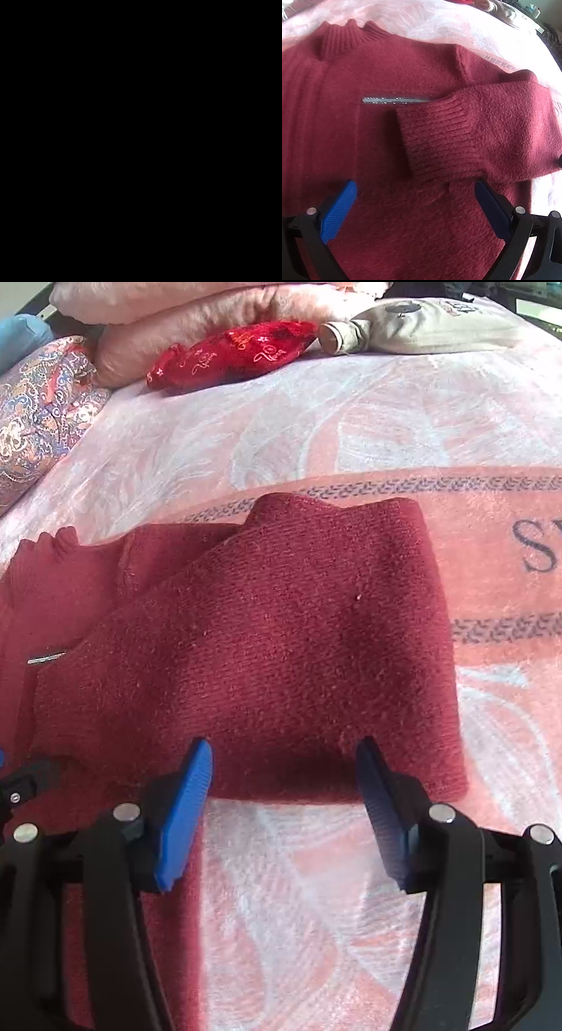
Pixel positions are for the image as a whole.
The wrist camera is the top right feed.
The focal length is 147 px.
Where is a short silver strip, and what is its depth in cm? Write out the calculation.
Position in the image: (392, 100)
Opposite edges: (362, 100), (430, 100)
Span in the image = 430 - 362 = 68 px
True span ≈ 6.8 cm
Depth = focal length * true span / span in the image = 147 * 6.8 / 68 = 14.7 cm
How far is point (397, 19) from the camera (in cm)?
21.1
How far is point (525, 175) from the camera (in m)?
0.123
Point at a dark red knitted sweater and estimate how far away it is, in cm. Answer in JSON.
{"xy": [320, 142], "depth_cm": 11.8}
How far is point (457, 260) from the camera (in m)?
0.106
